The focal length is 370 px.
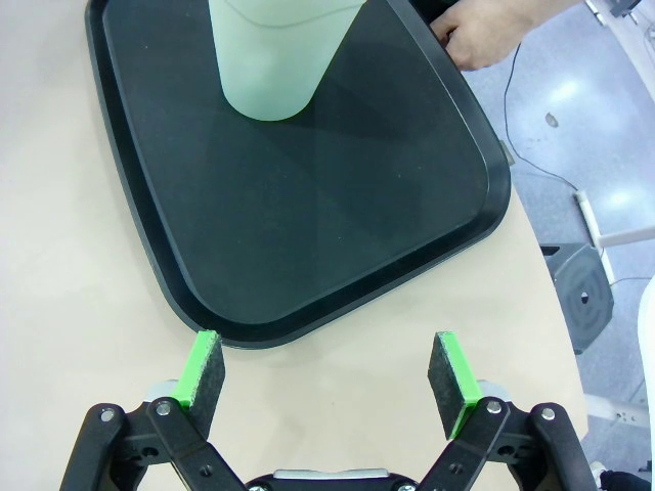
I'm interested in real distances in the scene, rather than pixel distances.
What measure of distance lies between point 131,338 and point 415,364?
0.630ft

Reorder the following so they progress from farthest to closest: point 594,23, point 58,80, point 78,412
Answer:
point 594,23
point 58,80
point 78,412

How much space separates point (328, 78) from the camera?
0.26 meters

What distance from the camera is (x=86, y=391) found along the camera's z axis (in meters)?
0.20

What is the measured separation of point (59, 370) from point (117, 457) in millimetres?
168

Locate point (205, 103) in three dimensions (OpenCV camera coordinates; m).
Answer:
(-0.087, -0.106, 0.237)

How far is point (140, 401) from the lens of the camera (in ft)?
0.67

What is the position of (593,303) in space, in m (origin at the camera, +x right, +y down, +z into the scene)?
(0.773, 0.144, 0.880)

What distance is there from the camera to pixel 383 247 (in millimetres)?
251

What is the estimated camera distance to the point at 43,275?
200mm

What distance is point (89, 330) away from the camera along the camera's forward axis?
8.00 inches

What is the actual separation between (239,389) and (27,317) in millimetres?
161

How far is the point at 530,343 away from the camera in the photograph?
0.27 metres

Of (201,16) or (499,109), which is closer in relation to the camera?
(201,16)

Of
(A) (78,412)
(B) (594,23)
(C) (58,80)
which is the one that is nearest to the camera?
(A) (78,412)

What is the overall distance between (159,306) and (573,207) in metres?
1.55

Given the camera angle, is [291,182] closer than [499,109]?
Yes

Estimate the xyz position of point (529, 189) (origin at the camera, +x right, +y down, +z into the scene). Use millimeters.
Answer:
(749, -239, 1226)

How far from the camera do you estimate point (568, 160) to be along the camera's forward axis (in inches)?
51.32

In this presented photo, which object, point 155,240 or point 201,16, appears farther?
point 201,16

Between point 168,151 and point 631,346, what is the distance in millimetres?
2013

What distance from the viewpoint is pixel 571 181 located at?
1.29m

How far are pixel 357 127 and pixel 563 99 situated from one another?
165.1cm
